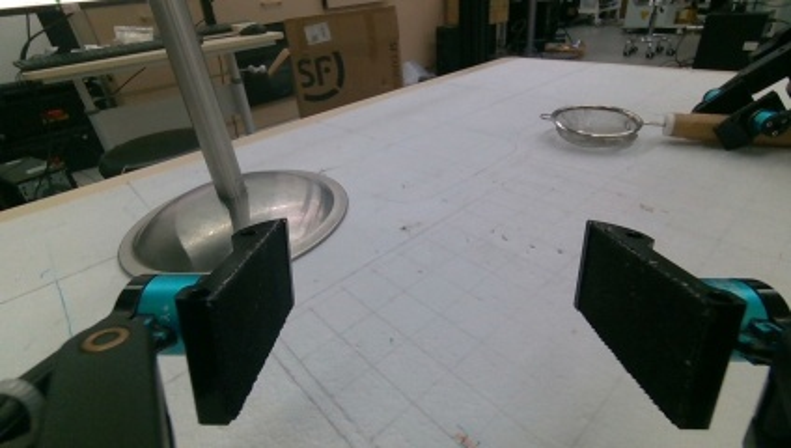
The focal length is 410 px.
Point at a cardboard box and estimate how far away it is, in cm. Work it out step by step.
Position in the image: (344, 49)
Endpoints: (293, 68), (398, 52)
Size in the image = √((398 − 293)² + (68 − 52)²) = 106 px
True size ≈ 49.9 cm
Depth = focal length × true size / size in the image = 410 × 49.9 / 106 = 193.0 cm
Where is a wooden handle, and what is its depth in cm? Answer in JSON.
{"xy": [691, 126], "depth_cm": 31.4}
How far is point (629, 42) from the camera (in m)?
3.973
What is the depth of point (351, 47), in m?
1.852
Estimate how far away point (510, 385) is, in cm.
14.8
